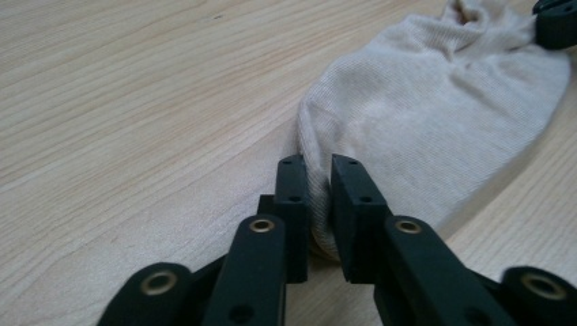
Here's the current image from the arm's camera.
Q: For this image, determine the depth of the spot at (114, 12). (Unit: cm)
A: Around 18.8 cm.
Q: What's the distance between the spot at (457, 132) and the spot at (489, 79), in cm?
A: Around 4.9 cm.
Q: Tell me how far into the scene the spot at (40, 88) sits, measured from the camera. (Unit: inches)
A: Around 5.9 in.
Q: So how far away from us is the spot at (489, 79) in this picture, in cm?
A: Around 14.6 cm.
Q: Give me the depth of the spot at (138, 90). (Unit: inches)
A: Around 6.0 in.
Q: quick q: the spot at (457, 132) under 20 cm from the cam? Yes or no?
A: Yes.
